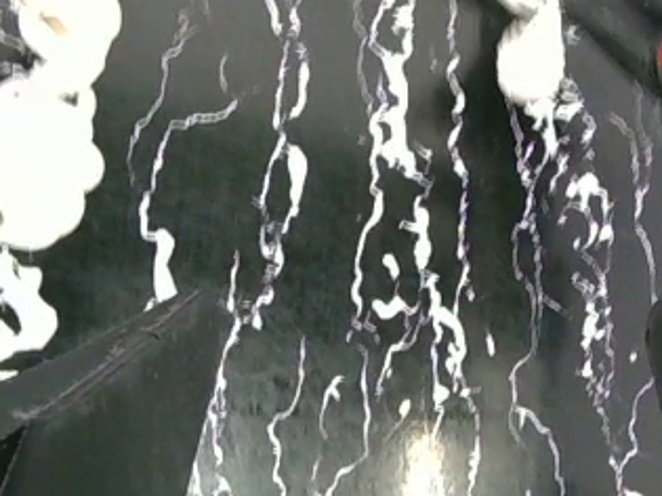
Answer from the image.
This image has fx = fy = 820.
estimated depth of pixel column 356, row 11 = 413 millimetres
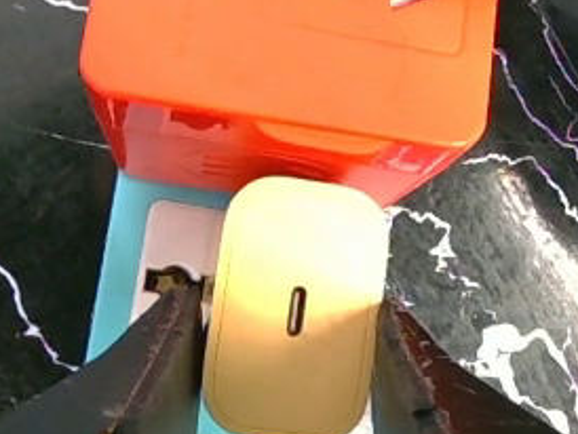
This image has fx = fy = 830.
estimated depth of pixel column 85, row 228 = 199 millimetres
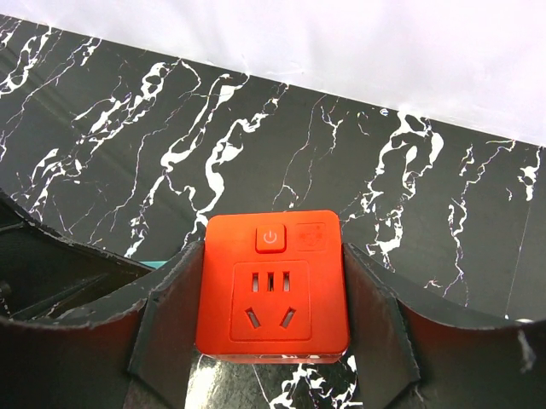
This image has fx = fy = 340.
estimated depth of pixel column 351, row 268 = 126 millimetres
